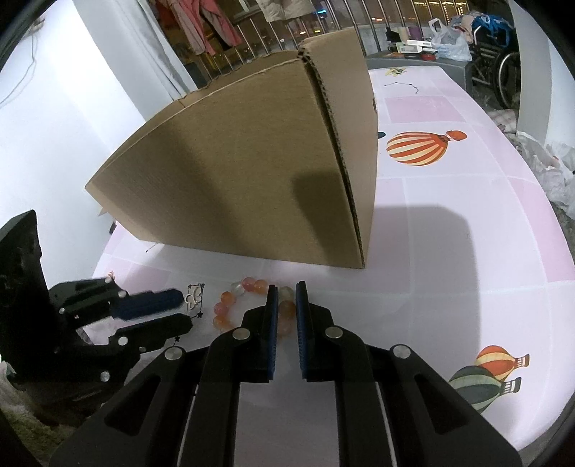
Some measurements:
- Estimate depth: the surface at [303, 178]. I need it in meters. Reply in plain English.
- The depth of the surface at [303, 178] is 0.080 m.
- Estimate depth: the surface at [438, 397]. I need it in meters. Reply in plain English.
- The surface at [438, 397] is at a depth of 0.041 m.
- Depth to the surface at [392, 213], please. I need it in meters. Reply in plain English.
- Seen from the camera, the surface at [392, 213] lies at a depth of 0.138 m.
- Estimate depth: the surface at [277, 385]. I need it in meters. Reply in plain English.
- From the lens, the surface at [277, 385] is about 0.100 m away.
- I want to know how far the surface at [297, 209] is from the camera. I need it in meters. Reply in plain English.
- Measured from the camera, the surface at [297, 209] is 0.097 m away.
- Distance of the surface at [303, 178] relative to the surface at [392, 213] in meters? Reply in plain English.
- Measured in 3D, the distance from the surface at [392, 213] to the surface at [303, 178] is 0.088 m.
